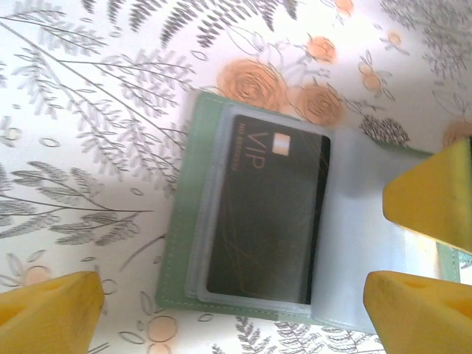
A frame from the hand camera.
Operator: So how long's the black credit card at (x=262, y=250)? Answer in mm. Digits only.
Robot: 87
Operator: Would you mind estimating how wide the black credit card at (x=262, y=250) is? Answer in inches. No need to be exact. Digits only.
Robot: 2
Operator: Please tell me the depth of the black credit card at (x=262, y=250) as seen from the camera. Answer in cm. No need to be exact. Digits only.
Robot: 14
